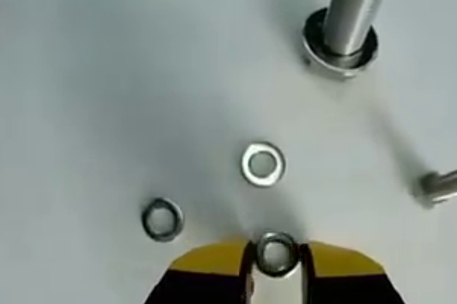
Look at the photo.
The breadth of the small washer @ (259, 147) is about 2 cm.
